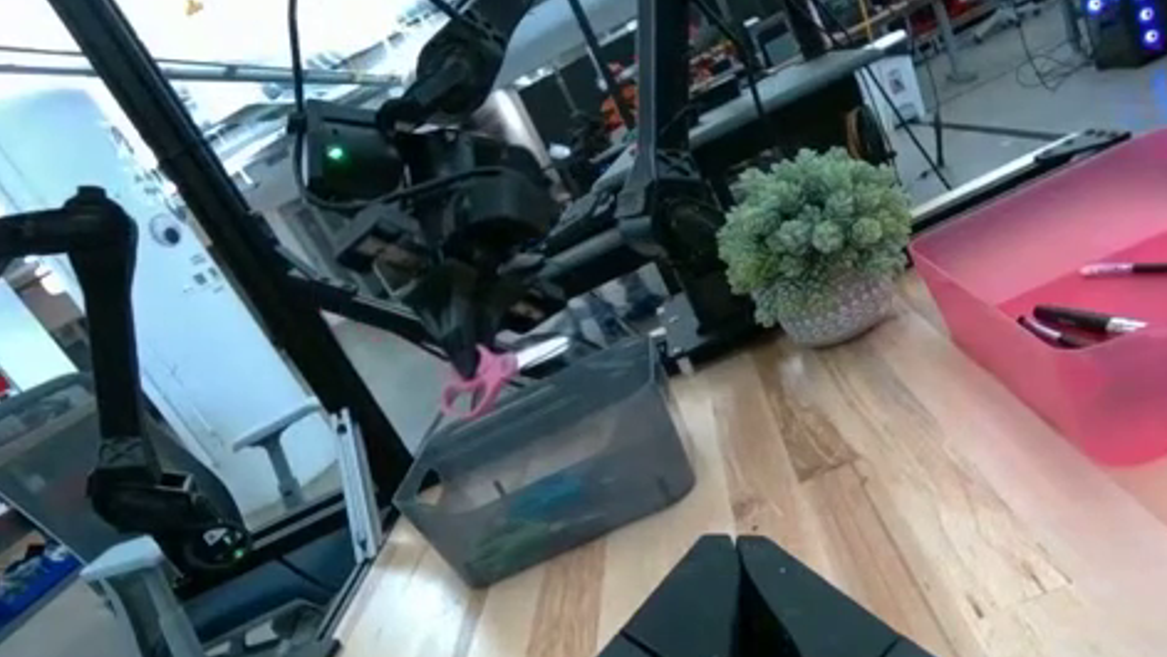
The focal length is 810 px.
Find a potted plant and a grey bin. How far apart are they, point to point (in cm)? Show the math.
Potted plant: pixel (816, 231), depth ≈ 56.4 cm
Grey bin: pixel (563, 464), depth ≈ 52.7 cm
Offset in the image plane ≈ 23.5 cm
Depth offset = 56.4 - 52.7 = 3.7 cm
Straight-line distance = sqrt(offset in the image plane^2 + depth offset^2) = sqrt(23.5^2 + 3.7^2) = 23.8 cm
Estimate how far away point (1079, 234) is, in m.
0.557
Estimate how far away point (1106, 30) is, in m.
4.895
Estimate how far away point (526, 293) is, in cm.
64.6
